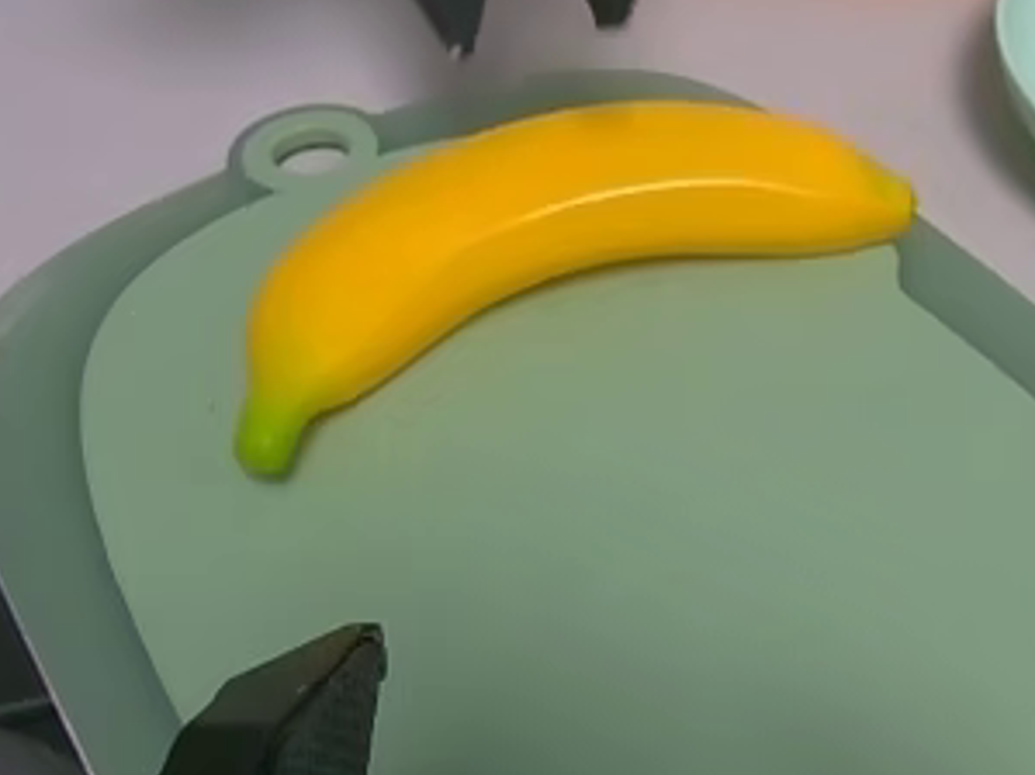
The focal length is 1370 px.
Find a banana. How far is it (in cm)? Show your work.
Pixel: (545, 195)
Edges: (246, 355), (824, 131)
Span in the image = sqrt((824 - 246)^2 + (355 - 131)^2) = 620 px
True span ≈ 14.3 cm
Distance = focal length * true span / span in the image = 1370 * 14.3 / 620 = 31.6 cm
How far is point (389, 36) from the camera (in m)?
0.395
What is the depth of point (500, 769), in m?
0.242
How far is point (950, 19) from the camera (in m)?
0.394
